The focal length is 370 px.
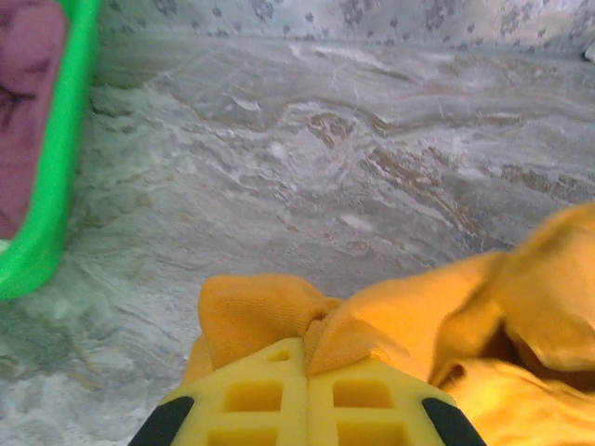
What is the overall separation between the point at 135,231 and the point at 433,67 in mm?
417

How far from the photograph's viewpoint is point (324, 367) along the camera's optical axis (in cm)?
7.8

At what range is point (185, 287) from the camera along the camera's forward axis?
304mm

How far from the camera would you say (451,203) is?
0.38 meters

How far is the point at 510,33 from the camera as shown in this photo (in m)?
0.52

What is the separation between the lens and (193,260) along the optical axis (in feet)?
1.03

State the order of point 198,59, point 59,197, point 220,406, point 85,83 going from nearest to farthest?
point 220,406
point 59,197
point 85,83
point 198,59

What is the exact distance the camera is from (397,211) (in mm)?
368

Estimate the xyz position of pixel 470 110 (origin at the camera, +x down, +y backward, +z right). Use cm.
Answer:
(-14.2, -45.2, 21.1)

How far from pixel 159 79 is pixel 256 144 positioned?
0.14 metres

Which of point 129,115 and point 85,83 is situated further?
point 129,115

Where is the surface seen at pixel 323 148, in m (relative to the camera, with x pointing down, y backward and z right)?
(-0.081, -0.391, 0.023)

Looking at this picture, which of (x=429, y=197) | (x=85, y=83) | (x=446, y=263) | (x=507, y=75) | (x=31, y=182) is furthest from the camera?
(x=507, y=75)

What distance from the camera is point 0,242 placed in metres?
0.24

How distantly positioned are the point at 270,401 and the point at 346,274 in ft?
0.85

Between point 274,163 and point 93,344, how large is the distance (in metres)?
0.22

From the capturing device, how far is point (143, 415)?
0.848ft

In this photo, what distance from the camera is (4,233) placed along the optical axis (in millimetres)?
236

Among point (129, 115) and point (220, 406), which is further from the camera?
point (129, 115)

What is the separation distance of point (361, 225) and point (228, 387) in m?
0.29

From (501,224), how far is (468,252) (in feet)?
0.19

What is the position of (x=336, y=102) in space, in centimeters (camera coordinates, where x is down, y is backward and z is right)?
(-14.1, -42.4, 4.0)
